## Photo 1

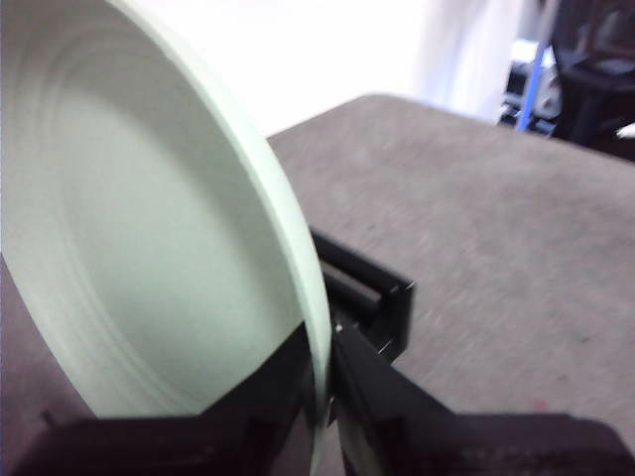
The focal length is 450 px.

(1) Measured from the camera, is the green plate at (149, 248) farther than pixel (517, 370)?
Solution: no
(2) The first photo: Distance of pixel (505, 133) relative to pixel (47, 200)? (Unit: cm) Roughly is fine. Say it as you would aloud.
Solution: seventy centimetres
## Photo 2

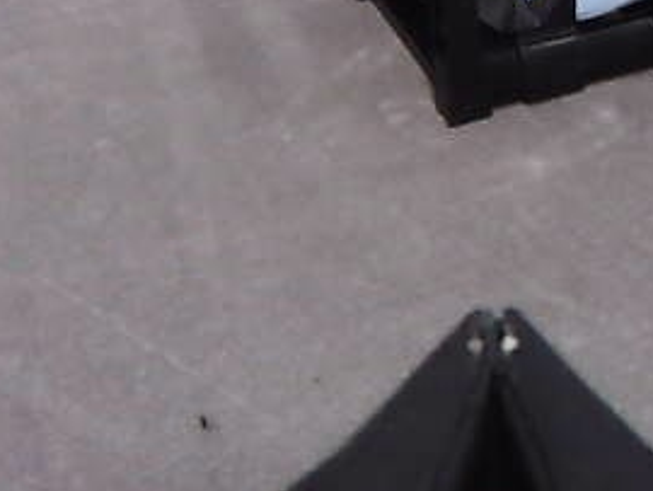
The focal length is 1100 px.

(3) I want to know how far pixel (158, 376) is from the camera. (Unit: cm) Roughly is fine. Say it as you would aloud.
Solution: thirty centimetres
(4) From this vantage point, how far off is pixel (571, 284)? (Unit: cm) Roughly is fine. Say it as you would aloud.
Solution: thirty centimetres
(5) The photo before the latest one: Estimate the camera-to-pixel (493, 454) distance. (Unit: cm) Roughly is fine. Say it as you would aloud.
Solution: five centimetres
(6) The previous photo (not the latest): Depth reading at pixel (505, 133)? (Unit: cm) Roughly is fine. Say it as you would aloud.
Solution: seventy-three centimetres
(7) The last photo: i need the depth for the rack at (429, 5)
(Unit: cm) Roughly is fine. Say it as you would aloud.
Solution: thirty-six centimetres
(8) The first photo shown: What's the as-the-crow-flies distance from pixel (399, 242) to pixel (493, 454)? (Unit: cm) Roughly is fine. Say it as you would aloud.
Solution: forty-seven centimetres
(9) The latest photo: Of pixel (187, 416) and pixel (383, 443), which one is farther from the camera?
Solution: pixel (187, 416)
